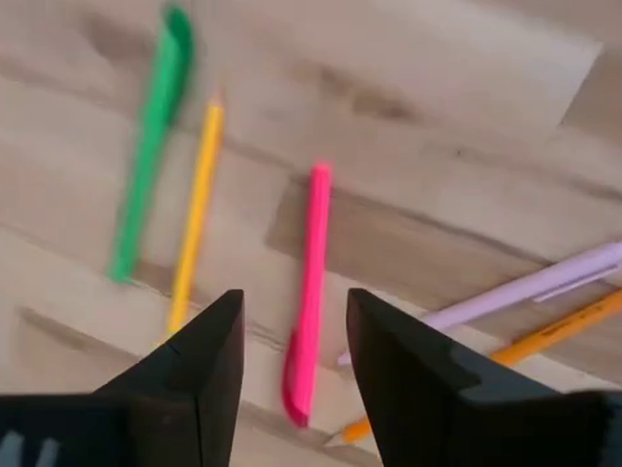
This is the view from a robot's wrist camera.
Query: Compute the lateral displacement of the lilac pen at column 587, row 266 from the center of the fingertips. (Unit: cm) No need to be exact. Leave out the unit. Count right as positive.
Result: 14
Query: Relative to where the hand is now, is the yellow pencil at column 214, row 118 left or right?
Result: left
Query: Determine the left-right offset of the pink pen at column 302, row 349 from the fingertips. (Unit: cm) No need to be exact. Leave out the unit. Use signs: + is right.
Result: 1
Query: how far ahead of the gripper tips is the green marker at column 172, row 59 along its axis
(Unit: cm) No need to be exact. Leave out the unit.
Result: 11
